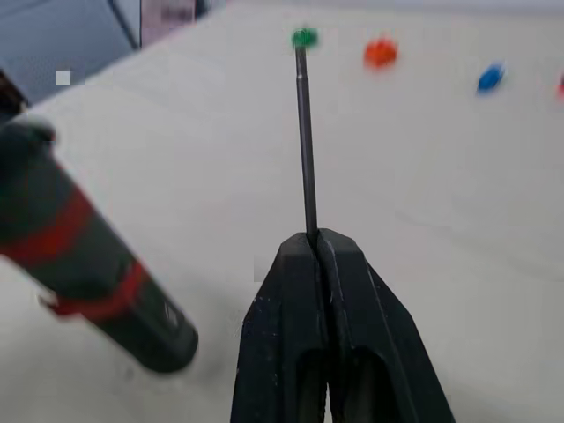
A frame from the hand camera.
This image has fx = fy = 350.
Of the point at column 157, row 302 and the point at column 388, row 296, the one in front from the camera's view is the point at column 388, row 296.
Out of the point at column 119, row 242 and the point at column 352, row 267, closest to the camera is the point at column 352, row 267.
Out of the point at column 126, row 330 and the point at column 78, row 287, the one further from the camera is the point at column 126, row 330.
